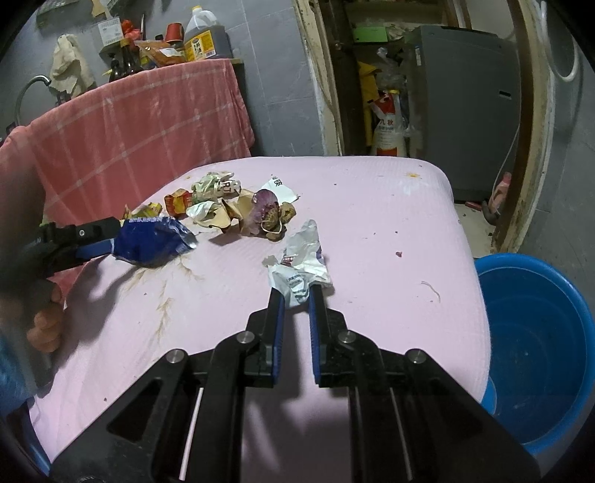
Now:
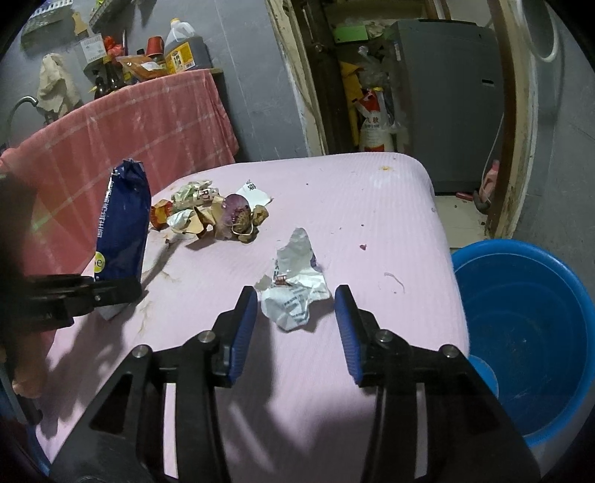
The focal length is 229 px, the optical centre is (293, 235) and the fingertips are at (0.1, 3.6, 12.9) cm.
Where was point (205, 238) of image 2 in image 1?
[230, 233]
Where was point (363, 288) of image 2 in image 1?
[398, 295]
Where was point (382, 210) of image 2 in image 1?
[414, 218]
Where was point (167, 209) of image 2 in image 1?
[185, 199]
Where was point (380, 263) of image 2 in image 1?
[415, 272]
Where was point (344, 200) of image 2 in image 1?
[375, 204]
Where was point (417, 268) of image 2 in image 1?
[449, 279]
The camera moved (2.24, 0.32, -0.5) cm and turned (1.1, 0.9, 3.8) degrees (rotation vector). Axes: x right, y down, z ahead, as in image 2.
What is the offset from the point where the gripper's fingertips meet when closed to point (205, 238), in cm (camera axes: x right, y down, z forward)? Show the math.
Same point in image 1: (230, 233)
Lens distortion: too large to triangulate
Depth by eye ~ 20.4 cm
Right of the camera ~ -8.2 cm
Down from the camera ~ 0.2 cm
Offset = (right, down, depth) - fingertips = (-8.2, 0.2, 20.4) - (0.1, 3.6, 12.9) = (-8.3, -3.4, 7.5) cm
Between the fingers? no
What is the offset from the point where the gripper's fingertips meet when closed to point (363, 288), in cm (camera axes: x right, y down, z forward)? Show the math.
Same point in image 1: (398, 295)
Lens distortion: too large to triangulate
Depth by eye ~ 12.2 cm
Right of the camera ~ 4.0 cm
Down from the camera ~ 3.0 cm
Offset = (right, down, depth) - fingertips = (4.0, 3.0, 12.2) - (0.1, 3.6, 12.9) = (3.9, -0.6, -0.7) cm
Between the fingers? maybe
